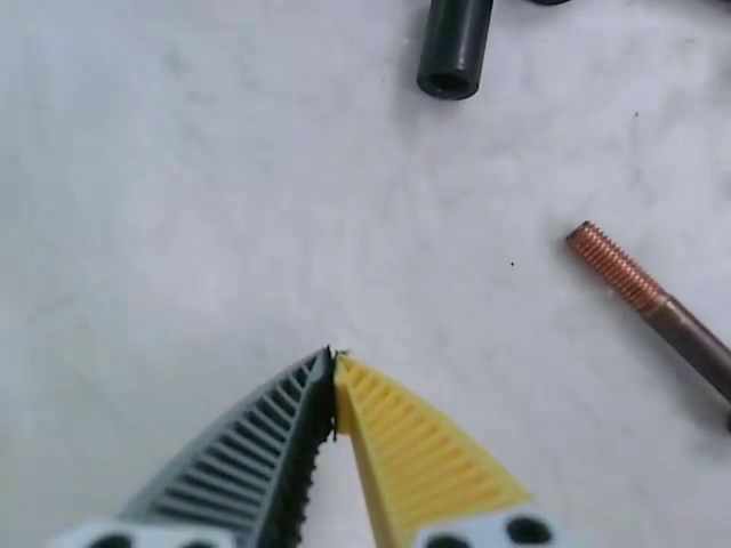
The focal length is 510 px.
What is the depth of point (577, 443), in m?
0.138
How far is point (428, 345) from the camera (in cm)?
14.5
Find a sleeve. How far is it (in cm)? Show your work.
Pixel: (456, 46)
Edges: (423, 42), (483, 52)
Size in pixels = sqrt((483 - 423)^2 + (52 - 42)^2) = 61 px
Physical size: about 1.7 cm
Distance = focal length * physical size / size in pixels = 510 * 1.7 / 61 = 14.2 cm
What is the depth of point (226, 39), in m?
0.165
